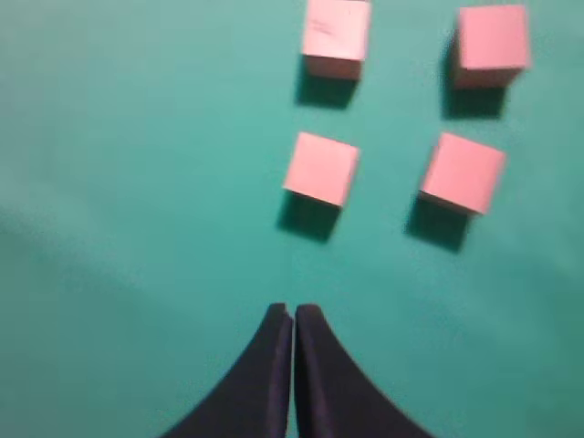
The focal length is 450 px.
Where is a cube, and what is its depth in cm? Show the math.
Location: (461, 178)
Edges: (430, 163), (494, 185)
Span in the image = √((494 - 430)² + (185 - 163)²) = 68 px
Real span ≈ 3.1 cm
Distance = focal length × real span / span in the image = 450 × 3.1 / 68 = 20.5 cm
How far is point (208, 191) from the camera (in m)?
0.259
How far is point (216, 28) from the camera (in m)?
0.266
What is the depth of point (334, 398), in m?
0.075
